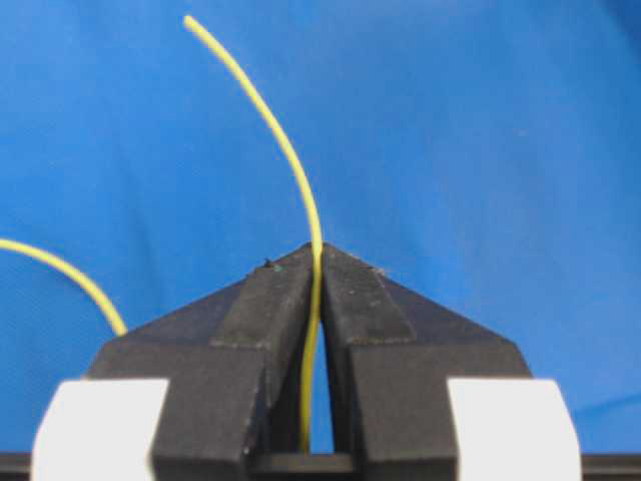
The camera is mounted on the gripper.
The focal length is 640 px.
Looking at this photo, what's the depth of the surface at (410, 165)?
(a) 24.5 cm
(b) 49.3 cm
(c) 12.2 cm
(a)
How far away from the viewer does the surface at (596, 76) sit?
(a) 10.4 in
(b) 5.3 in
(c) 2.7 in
(a)
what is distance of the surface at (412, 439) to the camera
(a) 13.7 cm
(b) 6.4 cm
(b)
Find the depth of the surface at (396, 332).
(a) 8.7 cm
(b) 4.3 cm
(a)
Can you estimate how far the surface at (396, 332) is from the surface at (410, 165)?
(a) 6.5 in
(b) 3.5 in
(a)
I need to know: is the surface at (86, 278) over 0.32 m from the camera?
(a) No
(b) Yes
(a)
